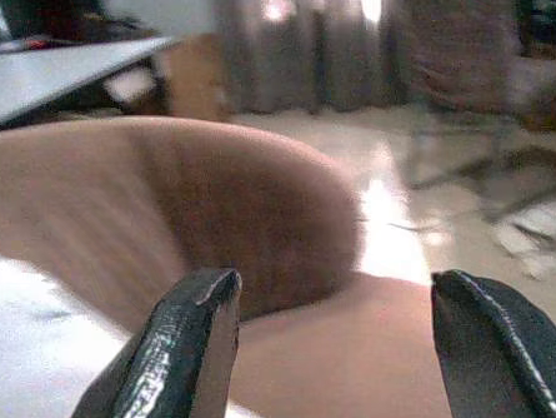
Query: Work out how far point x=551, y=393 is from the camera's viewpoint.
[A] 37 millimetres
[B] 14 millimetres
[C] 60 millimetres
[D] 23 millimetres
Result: [C]
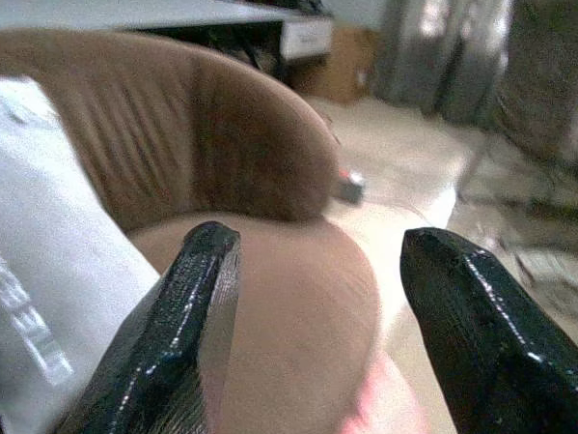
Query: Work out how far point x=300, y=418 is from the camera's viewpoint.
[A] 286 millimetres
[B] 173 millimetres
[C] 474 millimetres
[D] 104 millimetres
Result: [C]
